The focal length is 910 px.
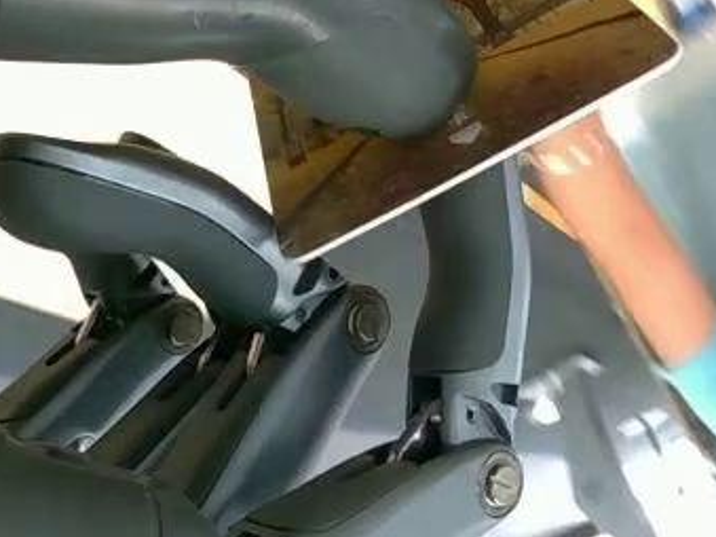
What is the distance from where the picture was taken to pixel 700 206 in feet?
2.92

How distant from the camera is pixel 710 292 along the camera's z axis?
0.86 m

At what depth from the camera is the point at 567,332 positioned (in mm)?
3406

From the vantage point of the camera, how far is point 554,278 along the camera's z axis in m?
2.90

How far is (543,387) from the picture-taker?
384.6 cm
